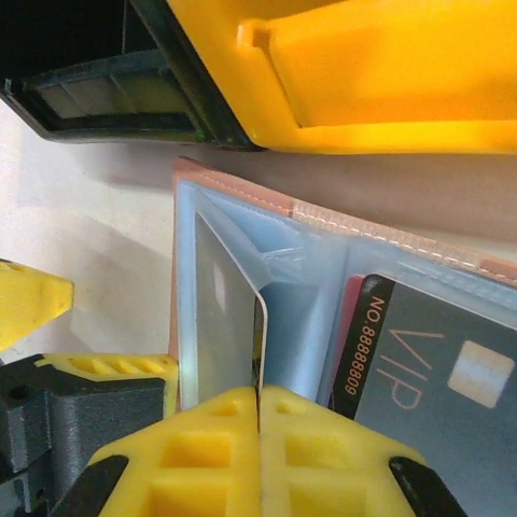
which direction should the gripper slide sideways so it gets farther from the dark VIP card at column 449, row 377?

Left.

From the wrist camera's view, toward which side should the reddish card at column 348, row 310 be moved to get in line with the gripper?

Left.

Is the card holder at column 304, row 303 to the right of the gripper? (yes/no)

Yes.

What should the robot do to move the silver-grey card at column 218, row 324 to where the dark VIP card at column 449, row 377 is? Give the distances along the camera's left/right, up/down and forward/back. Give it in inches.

2.1 inches right, 0.2 inches down, 1.8 inches back.

